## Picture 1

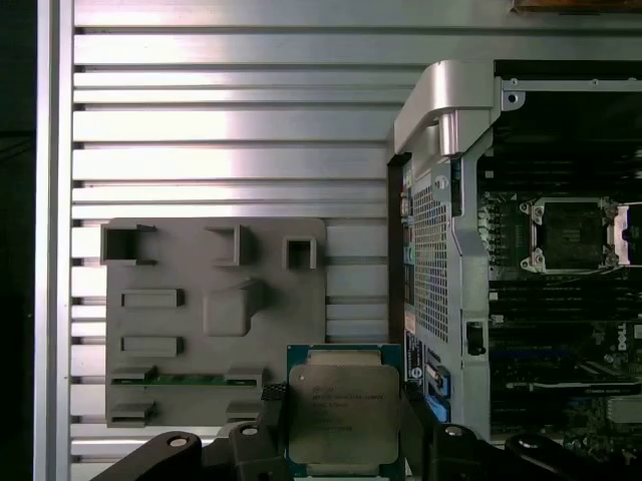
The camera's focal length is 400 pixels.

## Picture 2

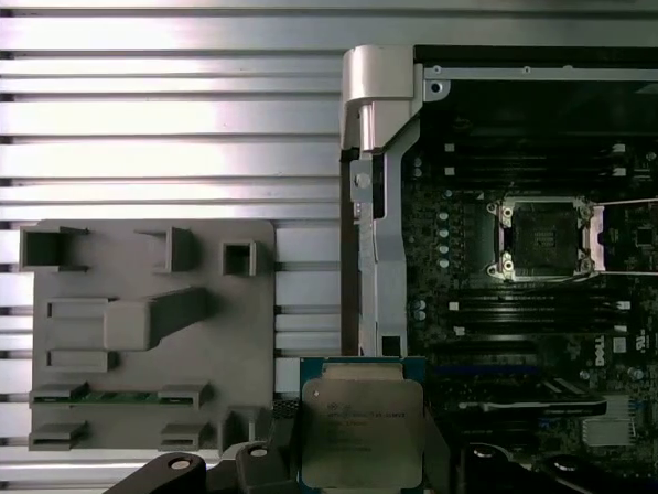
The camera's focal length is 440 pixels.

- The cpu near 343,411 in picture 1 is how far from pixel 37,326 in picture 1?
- 387 millimeters
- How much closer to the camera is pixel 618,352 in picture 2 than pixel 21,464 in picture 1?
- 825 millimeters
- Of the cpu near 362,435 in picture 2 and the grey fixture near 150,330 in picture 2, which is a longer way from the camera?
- the grey fixture
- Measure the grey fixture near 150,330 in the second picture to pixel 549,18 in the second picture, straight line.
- 442 millimeters
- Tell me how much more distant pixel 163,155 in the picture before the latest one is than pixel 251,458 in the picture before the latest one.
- 311 millimeters
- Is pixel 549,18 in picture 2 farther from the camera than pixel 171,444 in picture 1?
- yep
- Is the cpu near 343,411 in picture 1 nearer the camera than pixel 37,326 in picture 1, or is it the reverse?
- the cpu near 343,411 in picture 1
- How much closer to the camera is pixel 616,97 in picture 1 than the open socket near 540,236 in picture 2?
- 128 millimeters
